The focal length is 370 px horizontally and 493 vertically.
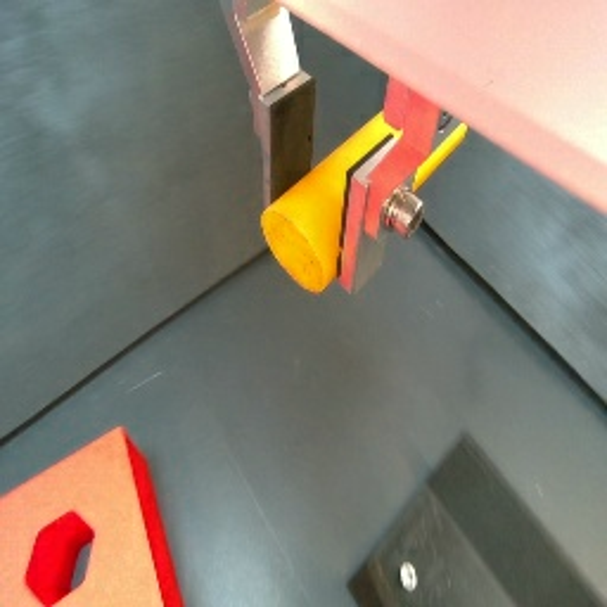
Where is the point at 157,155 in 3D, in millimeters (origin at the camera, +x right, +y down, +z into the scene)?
(-113, -92, 301)

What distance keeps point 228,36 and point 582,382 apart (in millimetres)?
370

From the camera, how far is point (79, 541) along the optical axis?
0.763 feet

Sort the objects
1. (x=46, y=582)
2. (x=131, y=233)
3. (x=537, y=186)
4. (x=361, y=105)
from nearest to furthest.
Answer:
(x=46, y=582) → (x=131, y=233) → (x=537, y=186) → (x=361, y=105)

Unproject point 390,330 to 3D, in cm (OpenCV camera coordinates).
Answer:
(8.2, 1.6, 32.6)

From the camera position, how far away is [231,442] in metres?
0.281

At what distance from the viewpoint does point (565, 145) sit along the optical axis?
5.3 cm

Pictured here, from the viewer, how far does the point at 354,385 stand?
0.303m

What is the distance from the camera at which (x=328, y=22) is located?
0.082m

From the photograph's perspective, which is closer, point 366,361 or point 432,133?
point 432,133

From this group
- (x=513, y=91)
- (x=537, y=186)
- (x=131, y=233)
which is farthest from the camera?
(x=537, y=186)

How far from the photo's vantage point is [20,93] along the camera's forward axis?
257 mm

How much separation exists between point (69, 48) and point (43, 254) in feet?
0.375

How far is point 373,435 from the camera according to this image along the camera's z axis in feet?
0.937

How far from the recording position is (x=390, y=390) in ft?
0.990

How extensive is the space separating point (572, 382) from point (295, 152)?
29.9 centimetres

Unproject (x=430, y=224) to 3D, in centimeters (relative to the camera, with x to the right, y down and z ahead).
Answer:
(13.3, -6.1, 36.8)

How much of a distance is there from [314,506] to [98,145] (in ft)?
0.846

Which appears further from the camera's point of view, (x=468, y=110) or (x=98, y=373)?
(x=98, y=373)

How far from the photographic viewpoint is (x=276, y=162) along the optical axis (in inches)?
5.39

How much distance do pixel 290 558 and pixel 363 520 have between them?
0.054 meters

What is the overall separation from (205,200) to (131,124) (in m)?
0.071

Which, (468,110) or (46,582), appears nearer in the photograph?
(468,110)
